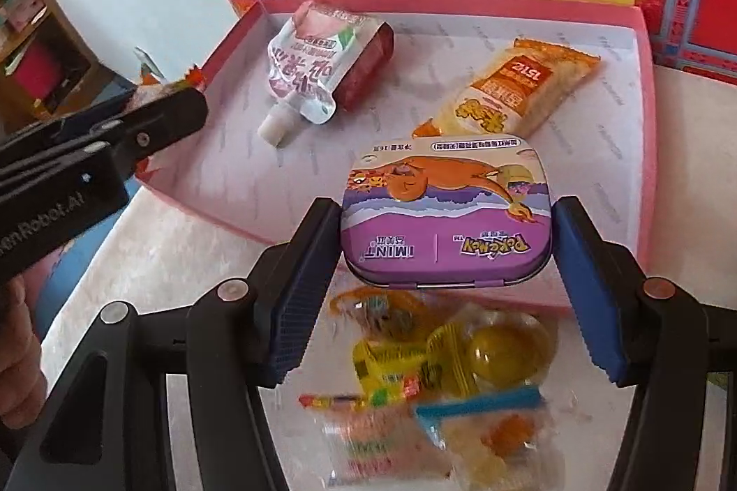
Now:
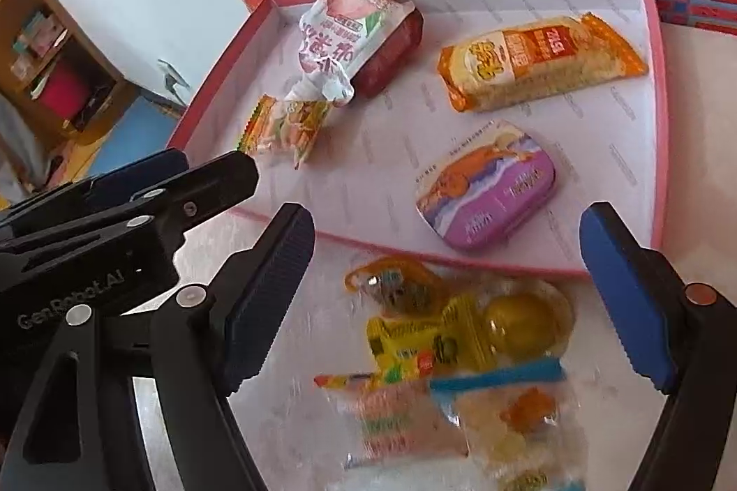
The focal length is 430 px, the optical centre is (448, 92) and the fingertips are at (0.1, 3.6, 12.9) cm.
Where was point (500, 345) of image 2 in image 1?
[482, 373]
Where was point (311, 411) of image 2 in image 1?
[293, 429]
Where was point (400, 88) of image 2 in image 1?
[387, 108]
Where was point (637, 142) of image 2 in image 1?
[623, 182]
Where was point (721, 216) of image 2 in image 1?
[699, 256]
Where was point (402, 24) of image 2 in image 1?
[375, 37]
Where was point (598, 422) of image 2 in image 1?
[575, 446]
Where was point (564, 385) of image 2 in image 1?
[543, 412]
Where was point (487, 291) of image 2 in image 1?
[472, 321]
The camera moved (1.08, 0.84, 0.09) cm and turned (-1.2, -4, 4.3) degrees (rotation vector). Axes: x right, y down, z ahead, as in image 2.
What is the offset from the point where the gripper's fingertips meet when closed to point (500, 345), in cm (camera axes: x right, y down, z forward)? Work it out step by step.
Same point in image 1: (482, 373)
Lens distortion: too large to triangulate
Estimated depth ≈ 12.6 cm
Right of the camera ≈ 1.7 cm
Down from the camera ≈ 8.5 cm
From the fingertips = (right, down, depth) - fingertips = (1.7, 8.5, 12.6) - (0.1, 3.6, 12.9) = (1.6, 4.9, -0.3) cm
Is that point where the fingertips would close? no
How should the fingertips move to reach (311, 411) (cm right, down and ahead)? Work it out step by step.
Same point in image 1: (293, 429)
Lens distortion: too large to triangulate
Estimated depth ≈ 13.0 cm
Right of the camera ≈ -5.5 cm
Down from the camera ≈ 12.8 cm
From the fingertips = (right, down, depth) - fingertips = (-5.5, 12.8, 13.0) - (0.1, 3.6, 12.9) = (-5.6, 9.2, 0.1) cm
Is that point where the fingertips would close? no
